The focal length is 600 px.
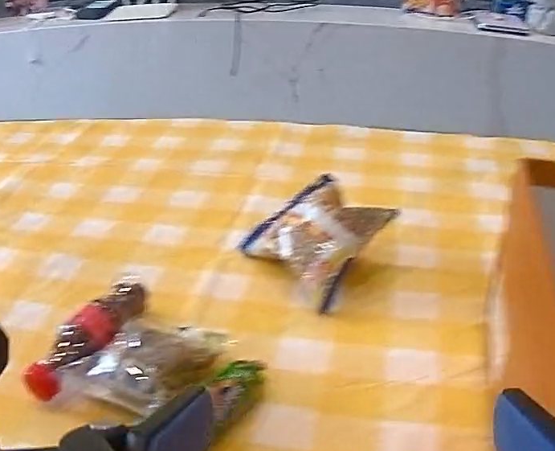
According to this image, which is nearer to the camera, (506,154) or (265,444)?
(265,444)

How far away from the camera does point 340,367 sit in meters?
0.33

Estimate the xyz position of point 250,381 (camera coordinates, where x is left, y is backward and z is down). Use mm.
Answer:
(15, -306, 80)

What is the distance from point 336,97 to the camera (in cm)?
163.1

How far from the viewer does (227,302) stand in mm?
386

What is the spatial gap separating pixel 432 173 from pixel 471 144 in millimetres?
88

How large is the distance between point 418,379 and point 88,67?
1.61 meters

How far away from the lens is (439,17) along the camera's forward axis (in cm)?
160.3

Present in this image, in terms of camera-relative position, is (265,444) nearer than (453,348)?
Yes

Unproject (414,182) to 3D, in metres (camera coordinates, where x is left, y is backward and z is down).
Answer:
(-0.120, -0.521, -0.039)

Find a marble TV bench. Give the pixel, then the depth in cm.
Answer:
(237, 59), 161.8 cm

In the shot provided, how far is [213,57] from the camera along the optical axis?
5.325 feet

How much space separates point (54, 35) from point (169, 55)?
37.8cm

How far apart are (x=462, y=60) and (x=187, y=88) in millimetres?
764

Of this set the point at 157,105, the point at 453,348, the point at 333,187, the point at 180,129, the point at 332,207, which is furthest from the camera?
the point at 157,105

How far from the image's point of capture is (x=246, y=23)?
156.2cm

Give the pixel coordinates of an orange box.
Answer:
[534,293]

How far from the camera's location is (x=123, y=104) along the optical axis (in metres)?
1.73

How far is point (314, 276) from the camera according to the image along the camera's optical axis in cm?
36.7
